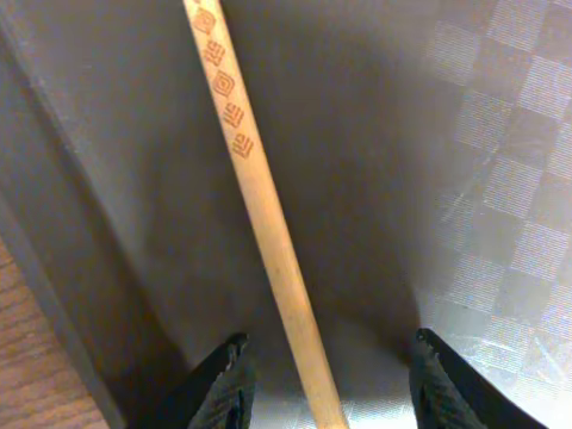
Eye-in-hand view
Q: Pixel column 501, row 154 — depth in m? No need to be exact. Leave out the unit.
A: 0.09
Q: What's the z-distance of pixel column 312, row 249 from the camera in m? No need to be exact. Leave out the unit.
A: 0.10
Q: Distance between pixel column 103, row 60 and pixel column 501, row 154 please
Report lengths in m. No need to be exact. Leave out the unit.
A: 0.10
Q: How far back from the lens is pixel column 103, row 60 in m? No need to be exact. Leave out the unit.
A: 0.10
